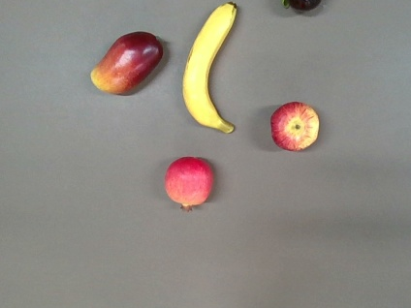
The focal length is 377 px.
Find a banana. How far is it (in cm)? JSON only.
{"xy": [203, 63], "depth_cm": 56.3}
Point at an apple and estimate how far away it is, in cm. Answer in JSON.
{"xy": [294, 125], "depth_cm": 54.7}
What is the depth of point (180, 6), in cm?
58.3
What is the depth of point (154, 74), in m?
0.610
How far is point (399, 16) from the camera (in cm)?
55.9
